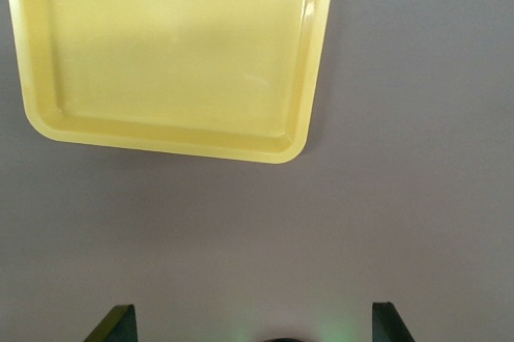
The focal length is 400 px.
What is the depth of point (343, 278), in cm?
61.4
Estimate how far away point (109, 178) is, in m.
0.534
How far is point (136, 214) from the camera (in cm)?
55.7
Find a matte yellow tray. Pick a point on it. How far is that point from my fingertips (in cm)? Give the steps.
Where the fingertips would meet: at (254, 310), depth ≈ 16.4 cm
Matte yellow tray: at (165, 38), depth ≈ 46.3 cm
Ahead = object depth − fingertip depth = 46.3 − 16.4 = 29.9 cm
Right of the fingertips ≈ -12.4 cm
Down from the fingertips ≈ -20.5 cm
Distance = √(ahead² + right² + down²) = √(29.9² + (-12.4)² + (-20.5)²) = 38.3 cm
